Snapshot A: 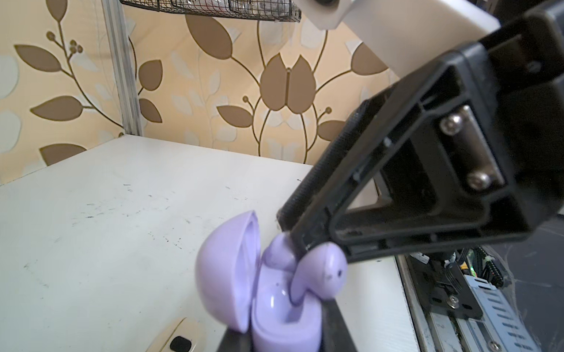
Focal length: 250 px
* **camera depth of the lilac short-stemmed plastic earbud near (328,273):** 8.3 centimetres
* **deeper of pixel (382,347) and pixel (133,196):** pixel (133,196)
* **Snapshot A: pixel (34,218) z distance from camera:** 38.7 centimetres
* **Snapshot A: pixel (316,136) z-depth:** 66.0 centimetres
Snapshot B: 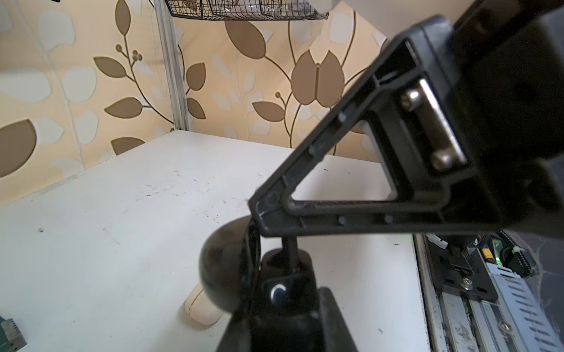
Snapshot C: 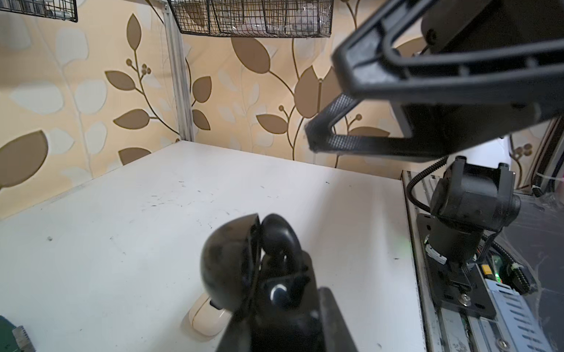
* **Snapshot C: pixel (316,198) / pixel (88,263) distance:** 39.8 centimetres
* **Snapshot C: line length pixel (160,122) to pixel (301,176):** 48.5 centimetres
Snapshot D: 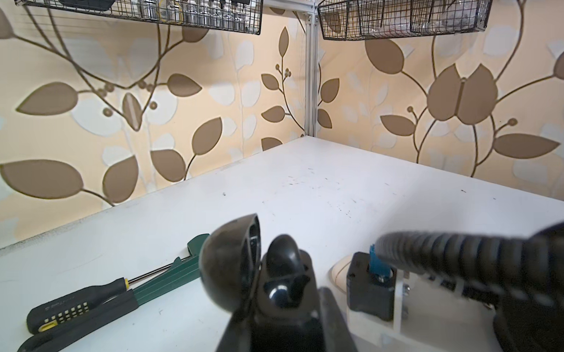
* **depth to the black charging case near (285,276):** 8.6 centimetres
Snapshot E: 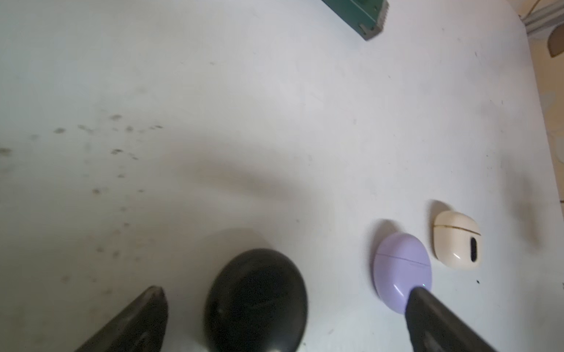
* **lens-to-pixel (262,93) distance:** 14.0 centimetres
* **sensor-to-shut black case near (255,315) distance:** 10.3 centimetres
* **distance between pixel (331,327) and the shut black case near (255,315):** 6.6 centimetres
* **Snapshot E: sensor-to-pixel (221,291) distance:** 10.3 centimetres
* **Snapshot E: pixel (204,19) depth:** 12.6 centimetres
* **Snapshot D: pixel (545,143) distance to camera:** 52.0 centimetres
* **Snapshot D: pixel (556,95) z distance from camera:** 48.5 centimetres
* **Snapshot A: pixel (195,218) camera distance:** 41.7 centimetres
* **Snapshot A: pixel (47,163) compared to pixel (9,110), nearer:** pixel (9,110)
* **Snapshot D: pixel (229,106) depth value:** 68.5 centimetres
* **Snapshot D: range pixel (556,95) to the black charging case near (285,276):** 71.9 centimetres
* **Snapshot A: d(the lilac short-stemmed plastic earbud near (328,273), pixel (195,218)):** 37.2 centimetres
